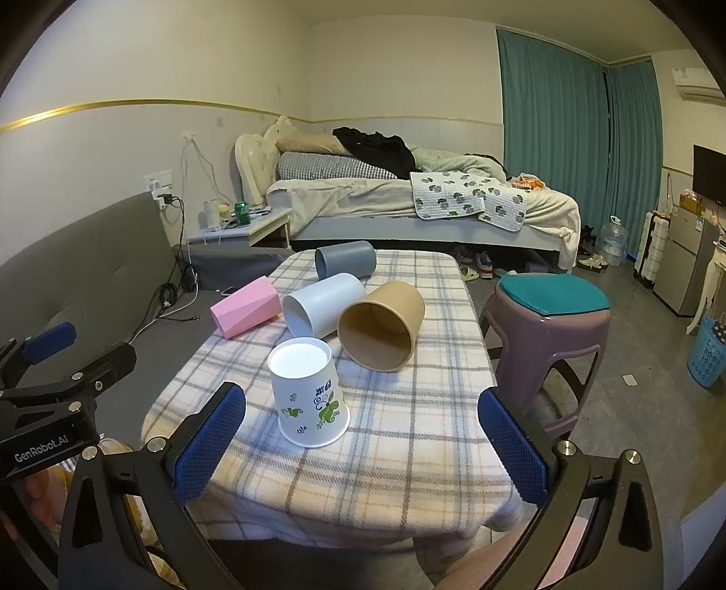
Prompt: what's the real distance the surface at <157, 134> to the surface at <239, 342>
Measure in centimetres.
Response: 118.2cm

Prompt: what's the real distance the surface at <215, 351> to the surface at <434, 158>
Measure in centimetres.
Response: 206.3cm

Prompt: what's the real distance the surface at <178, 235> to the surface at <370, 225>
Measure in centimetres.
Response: 102.6cm

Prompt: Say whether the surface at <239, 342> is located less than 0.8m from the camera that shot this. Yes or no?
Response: Yes

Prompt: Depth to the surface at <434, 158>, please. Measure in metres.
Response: 1.872m

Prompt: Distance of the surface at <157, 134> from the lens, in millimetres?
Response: 811mm

